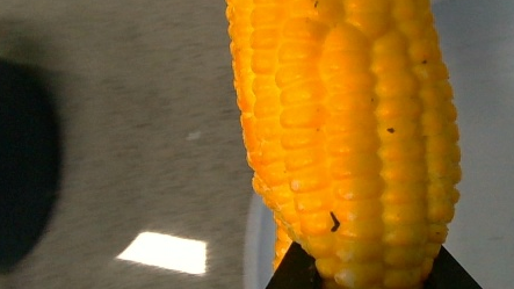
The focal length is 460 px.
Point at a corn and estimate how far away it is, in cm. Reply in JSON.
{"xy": [349, 115], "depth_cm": 7.8}
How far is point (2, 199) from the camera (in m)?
0.275
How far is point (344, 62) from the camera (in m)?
0.079
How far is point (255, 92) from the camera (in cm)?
8.6
